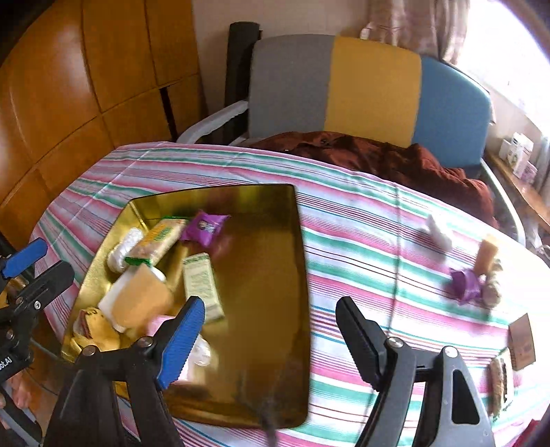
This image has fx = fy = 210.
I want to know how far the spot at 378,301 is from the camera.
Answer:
21.9 centimetres
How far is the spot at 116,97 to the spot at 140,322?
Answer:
105.6 centimetres
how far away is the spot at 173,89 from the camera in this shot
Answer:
96.4 centimetres
